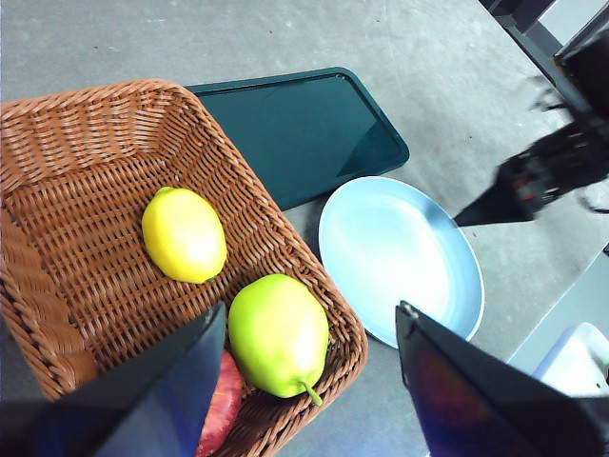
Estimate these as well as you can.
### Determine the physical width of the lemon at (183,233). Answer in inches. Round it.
2 in.

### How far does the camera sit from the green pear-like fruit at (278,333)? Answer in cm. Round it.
28 cm.

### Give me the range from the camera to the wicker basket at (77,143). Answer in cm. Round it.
34 cm.

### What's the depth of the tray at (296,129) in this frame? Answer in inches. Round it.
19 in.

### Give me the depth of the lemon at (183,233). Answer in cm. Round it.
30 cm.

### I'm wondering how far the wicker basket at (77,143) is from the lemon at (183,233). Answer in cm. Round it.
12 cm.

